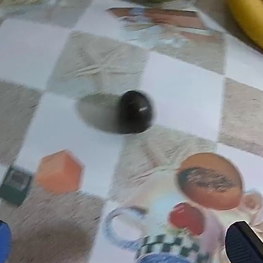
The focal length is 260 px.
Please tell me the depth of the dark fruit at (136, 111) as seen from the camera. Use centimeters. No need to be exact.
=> 16 cm
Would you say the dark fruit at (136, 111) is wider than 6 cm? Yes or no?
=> No
